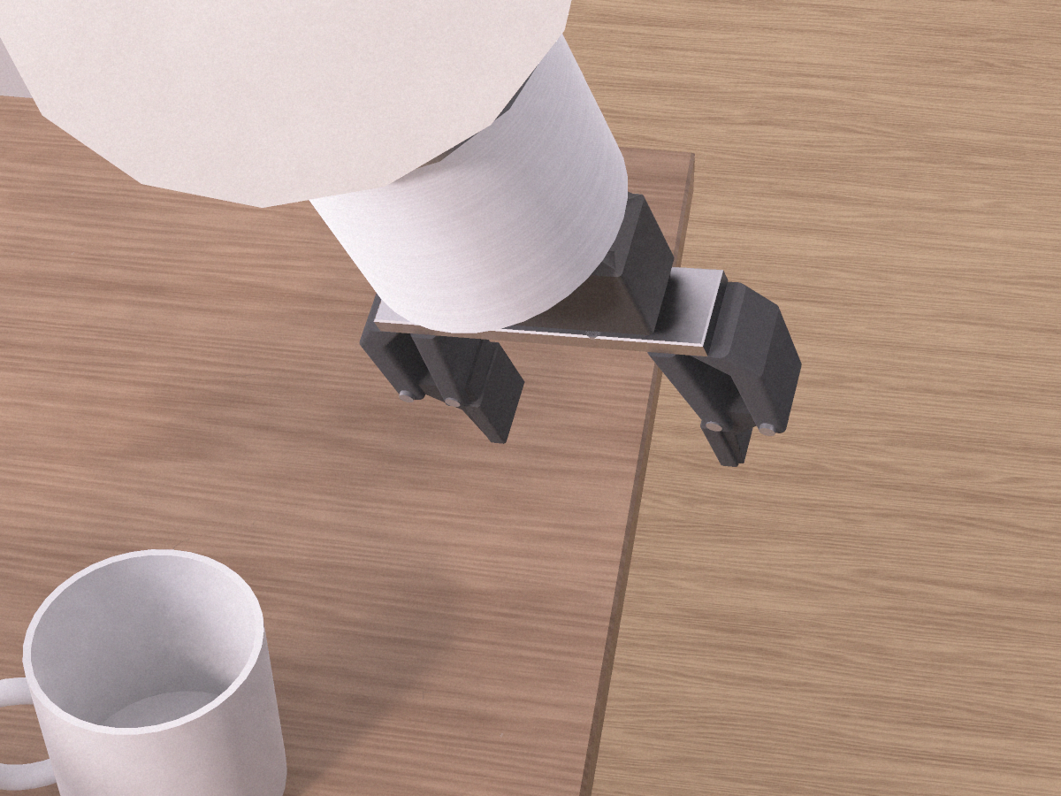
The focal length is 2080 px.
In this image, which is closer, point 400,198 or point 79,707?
point 400,198

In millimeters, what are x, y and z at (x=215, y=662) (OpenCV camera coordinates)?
(-128, 107, 844)

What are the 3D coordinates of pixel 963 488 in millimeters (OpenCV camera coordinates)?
(446, 93, 2147)

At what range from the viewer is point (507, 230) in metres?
0.47

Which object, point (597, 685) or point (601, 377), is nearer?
point (597, 685)

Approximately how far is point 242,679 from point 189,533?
0.603 ft

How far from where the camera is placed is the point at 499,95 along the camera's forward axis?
1.289 feet

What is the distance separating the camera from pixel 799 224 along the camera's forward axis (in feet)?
8.08

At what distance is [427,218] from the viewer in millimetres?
460

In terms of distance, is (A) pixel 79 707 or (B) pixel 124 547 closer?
(A) pixel 79 707

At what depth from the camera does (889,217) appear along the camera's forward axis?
2470mm

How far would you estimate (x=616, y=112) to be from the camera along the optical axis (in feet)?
8.63

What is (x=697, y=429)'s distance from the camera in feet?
7.27

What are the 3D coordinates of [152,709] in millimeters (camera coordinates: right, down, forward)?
(-155, 128, 855)

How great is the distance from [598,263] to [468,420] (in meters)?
0.49

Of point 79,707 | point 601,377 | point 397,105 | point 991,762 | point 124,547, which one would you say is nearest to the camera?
point 397,105

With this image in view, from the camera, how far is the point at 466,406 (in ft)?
1.97

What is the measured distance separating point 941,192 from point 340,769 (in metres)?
1.80

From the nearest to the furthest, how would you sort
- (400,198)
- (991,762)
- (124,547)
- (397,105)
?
(397,105), (400,198), (124,547), (991,762)

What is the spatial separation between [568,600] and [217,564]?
6.70 inches

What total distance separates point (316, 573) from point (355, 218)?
465mm

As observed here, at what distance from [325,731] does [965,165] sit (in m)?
1.84

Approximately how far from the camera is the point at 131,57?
36.8 centimetres
